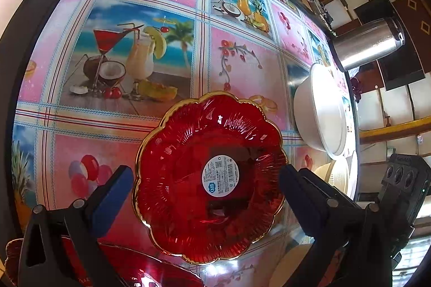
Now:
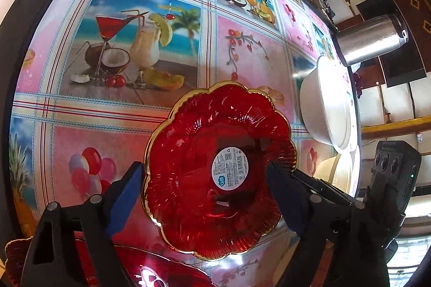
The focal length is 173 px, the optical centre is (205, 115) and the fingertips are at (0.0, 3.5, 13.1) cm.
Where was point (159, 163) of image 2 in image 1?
[149, 169]
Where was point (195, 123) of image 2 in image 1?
[186, 131]
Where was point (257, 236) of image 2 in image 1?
[247, 243]
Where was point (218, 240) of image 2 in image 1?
[207, 245]
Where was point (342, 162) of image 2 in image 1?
[338, 168]
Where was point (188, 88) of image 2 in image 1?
[180, 99]
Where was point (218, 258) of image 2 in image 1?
[206, 263]
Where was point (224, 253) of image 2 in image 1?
[213, 258]
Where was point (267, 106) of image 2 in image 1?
[258, 115]
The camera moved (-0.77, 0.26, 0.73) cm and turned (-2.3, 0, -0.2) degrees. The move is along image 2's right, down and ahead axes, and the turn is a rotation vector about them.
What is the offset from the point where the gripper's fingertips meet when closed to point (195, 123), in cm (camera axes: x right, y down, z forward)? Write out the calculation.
Match in image 1: (186, 131)
Lens distortion: small
With the camera's turn undone = (186, 131) rotated by (2.3, 0, 0.2) degrees = (186, 124)
Shift in x = 186 − 195 = -9 px, too small to triangulate
Depth by eye ≈ 14.5 cm
Right of the camera = (x − centre x) × depth / focal length = (195 − 205) × 14.5 / 173 = -0.8 cm
Down from the camera = (y − centre y) × depth / focal length = (123 − 115) × 14.5 / 173 = 0.7 cm
Offset = (right, down, depth) − fingertips = (-0.8, 0.7, 14.5) − (0.0, 3.5, 13.1) = (-0.8, -2.8, 1.4) cm
Would the fingertips close on that exact spot? no
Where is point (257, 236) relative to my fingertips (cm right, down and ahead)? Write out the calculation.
Match in image 1: (247, 243)
Lens distortion: too large to triangulate
Depth by eye ≈ 14.0 cm
Right of the camera ≈ 5.4 cm
Down from the camera ≈ 12.5 cm
Offset = (right, down, depth) − fingertips = (5.4, 12.5, 14.0) − (0.0, 3.5, 13.1) = (5.4, 9.0, 0.9) cm
Would the fingertips close on that exact spot? no
